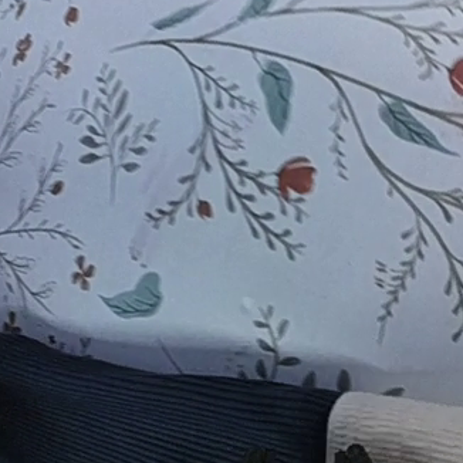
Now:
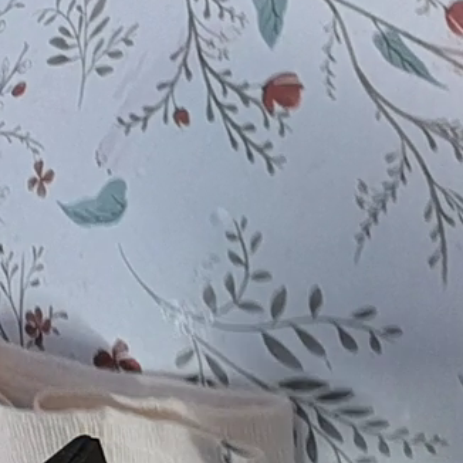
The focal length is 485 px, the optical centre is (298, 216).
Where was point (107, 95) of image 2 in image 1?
[135, 191]
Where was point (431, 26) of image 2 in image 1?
[435, 91]
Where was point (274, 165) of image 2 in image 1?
[294, 251]
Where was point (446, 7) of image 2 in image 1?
[449, 68]
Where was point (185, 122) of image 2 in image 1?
[208, 214]
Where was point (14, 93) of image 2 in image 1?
[53, 191]
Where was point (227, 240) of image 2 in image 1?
[256, 328]
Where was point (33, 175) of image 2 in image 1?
[76, 270]
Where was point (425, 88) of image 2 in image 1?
[435, 158]
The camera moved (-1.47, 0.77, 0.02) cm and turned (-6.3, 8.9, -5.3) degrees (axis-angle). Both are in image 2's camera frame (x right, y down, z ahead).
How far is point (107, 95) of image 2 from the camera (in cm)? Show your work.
Same point in image 1: (135, 191)
Lens distortion: too large to triangulate
Depth by eye ≈ 14.3 cm
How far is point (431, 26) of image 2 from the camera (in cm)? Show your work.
Same point in image 1: (435, 91)
Lens distortion: too large to triangulate
Depth by eye ≈ 11.8 cm
